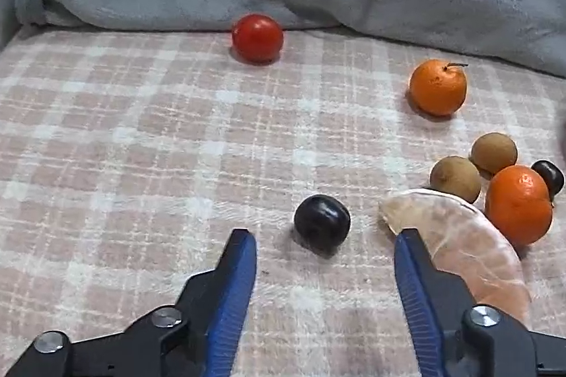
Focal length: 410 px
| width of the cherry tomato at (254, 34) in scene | 3.2 centimeters |
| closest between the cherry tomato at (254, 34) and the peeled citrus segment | the peeled citrus segment |
